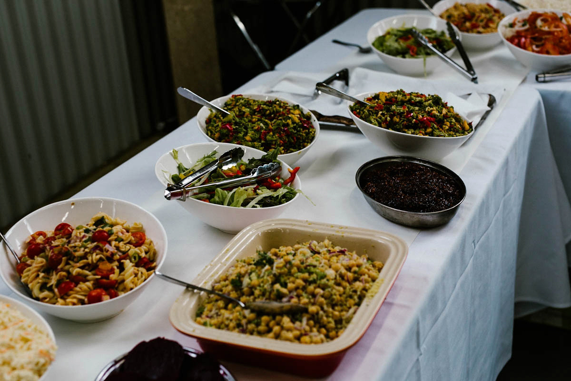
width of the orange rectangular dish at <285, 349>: 0.24 m
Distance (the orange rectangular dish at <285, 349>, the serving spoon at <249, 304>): 0.11 m
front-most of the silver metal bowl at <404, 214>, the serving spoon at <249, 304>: the serving spoon
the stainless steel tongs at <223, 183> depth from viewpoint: 1.43 m
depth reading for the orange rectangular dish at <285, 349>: 1.10 m
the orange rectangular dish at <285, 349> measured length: 0.35 m
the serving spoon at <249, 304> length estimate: 0.23 m
